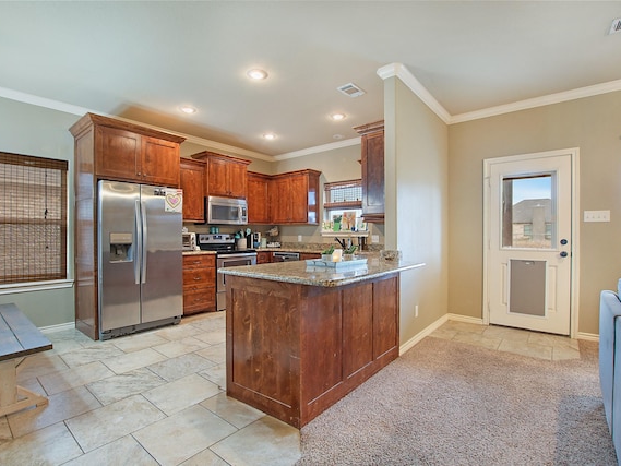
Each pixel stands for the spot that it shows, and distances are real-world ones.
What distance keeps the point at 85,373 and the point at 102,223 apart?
159 cm

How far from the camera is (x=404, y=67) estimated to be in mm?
2994

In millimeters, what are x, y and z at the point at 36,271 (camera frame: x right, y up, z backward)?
(-3242, -452, -3785)

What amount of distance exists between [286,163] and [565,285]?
4.95 m

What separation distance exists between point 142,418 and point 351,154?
4700 mm

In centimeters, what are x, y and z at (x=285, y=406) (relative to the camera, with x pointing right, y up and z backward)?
(-16, -111, -201)

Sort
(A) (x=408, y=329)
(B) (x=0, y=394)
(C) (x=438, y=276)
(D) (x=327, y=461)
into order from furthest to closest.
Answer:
(C) (x=438, y=276)
(A) (x=408, y=329)
(B) (x=0, y=394)
(D) (x=327, y=461)

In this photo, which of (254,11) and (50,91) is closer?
(254,11)

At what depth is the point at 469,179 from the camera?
420cm

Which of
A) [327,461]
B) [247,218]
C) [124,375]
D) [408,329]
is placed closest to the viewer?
[327,461]

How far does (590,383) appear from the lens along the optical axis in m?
2.49

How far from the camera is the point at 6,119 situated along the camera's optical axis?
3552 mm

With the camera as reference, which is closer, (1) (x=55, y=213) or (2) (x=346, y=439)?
(2) (x=346, y=439)

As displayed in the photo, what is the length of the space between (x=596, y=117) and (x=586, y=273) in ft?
5.65

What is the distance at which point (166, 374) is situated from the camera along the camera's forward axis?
273 cm

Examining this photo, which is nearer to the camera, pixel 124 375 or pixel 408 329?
pixel 124 375

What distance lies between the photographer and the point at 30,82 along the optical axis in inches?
132

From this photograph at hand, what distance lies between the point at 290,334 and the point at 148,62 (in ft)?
9.08

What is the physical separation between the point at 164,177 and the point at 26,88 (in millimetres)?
1604

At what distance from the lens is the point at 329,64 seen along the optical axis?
296cm

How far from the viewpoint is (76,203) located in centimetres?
393

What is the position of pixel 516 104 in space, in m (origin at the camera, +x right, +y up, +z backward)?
(2.52, 1.57, -3.81)

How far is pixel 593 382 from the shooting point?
2.50 meters
